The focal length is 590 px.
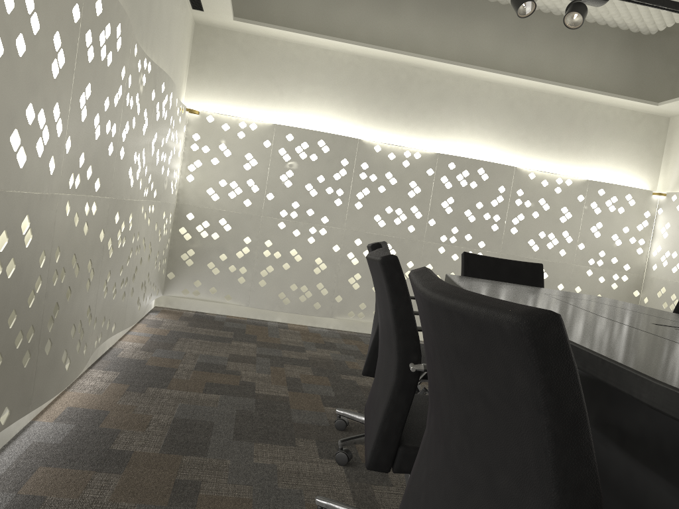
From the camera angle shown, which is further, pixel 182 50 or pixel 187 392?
pixel 182 50

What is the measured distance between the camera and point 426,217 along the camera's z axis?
4.30 m

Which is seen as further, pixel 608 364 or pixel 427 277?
pixel 608 364

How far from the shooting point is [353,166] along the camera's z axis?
4.20 meters

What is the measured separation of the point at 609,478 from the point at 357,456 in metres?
0.92

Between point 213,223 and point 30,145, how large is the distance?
8.78ft

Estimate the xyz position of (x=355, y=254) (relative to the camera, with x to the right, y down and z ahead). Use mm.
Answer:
(112, -2, 4241)

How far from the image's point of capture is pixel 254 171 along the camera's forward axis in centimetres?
411

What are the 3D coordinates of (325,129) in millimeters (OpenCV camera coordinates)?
(-99, -913, 4294)

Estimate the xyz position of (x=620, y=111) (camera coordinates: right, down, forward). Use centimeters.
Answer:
(219, -112, 459)

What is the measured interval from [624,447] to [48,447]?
1.59 meters

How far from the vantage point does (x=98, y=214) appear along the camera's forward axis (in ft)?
7.18

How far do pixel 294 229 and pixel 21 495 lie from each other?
2.86 meters

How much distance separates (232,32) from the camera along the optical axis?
4153mm

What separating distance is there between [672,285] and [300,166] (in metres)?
2.80

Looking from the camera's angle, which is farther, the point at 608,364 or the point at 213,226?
the point at 213,226

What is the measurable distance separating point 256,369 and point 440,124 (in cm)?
242

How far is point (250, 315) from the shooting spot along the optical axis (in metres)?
4.32

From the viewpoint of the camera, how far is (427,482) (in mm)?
832

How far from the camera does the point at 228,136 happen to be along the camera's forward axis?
13.4ft

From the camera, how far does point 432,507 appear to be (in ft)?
2.58

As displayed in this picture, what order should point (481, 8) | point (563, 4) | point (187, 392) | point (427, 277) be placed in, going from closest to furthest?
point (427, 277) < point (187, 392) < point (563, 4) < point (481, 8)

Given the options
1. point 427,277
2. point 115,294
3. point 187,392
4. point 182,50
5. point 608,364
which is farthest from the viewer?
point 182,50
